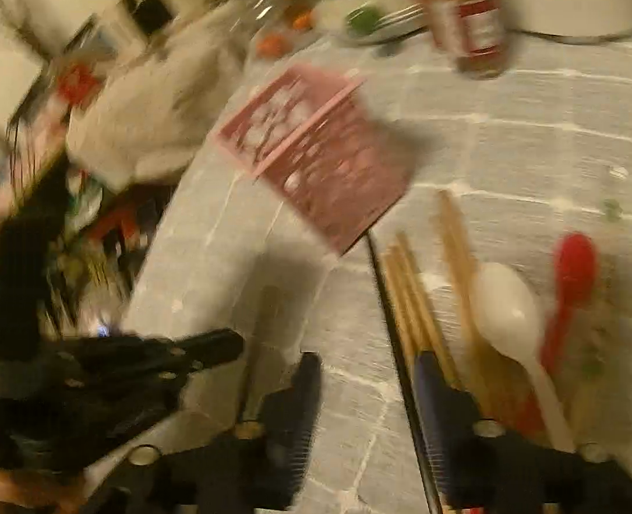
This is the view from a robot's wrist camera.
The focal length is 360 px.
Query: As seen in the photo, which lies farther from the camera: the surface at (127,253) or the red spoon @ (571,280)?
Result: the surface at (127,253)
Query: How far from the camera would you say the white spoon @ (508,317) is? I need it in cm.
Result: 16.6 cm
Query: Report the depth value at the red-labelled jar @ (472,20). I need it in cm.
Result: 21.3 cm
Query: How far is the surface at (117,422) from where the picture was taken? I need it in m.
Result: 0.113 m
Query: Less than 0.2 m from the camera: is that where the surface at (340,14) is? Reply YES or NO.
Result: NO
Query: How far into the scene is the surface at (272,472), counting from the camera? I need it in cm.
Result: 7.0 cm
